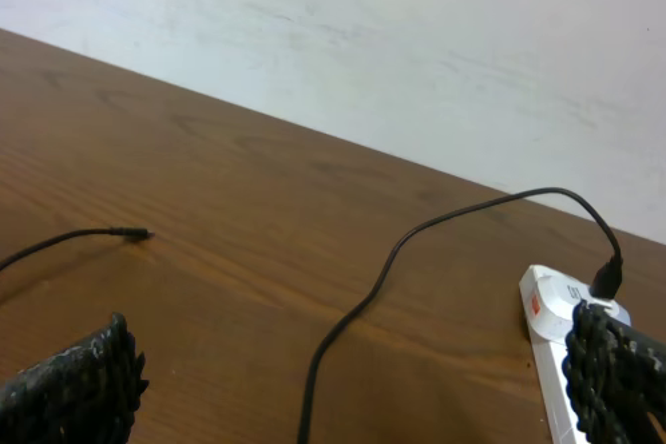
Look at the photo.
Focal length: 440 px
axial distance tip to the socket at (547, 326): 7.5 in
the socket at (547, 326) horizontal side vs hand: right
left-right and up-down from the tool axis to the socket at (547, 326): 6.1 in right / 6.1 in down
